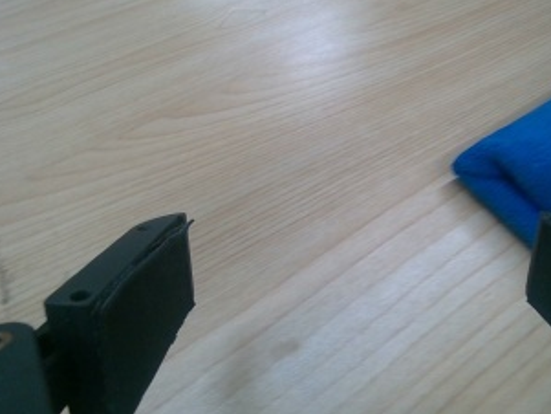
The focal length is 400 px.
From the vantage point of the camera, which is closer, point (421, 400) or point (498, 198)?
point (421, 400)

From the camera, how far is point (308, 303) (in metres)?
0.14

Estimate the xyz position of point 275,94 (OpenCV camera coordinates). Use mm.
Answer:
(0, -56, 200)

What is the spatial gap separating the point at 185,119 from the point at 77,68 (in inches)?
2.98

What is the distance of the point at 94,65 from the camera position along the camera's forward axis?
22.4 cm

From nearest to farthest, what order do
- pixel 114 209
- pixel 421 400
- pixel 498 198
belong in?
pixel 421 400 < pixel 498 198 < pixel 114 209

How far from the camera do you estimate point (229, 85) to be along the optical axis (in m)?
0.21

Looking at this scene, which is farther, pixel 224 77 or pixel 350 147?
pixel 224 77

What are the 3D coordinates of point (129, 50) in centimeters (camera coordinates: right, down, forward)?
(-8.0, -8.7, 22.9)

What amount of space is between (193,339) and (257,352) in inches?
0.87

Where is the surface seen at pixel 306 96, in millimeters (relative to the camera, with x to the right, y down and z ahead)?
(16, -55, 197)

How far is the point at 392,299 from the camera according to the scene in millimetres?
136

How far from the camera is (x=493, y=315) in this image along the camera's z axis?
0.13 m

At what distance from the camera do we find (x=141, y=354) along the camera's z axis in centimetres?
7.3

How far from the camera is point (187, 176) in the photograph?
175mm

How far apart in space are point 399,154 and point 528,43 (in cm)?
11.6

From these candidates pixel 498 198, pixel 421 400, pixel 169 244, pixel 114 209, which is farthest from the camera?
pixel 114 209

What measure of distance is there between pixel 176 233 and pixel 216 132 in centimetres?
10.9

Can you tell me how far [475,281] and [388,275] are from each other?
0.03m

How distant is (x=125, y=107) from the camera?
20.3 cm

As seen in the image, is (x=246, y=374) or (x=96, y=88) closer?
(x=246, y=374)

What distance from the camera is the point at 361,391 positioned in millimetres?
121

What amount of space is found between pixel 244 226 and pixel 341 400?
72 mm
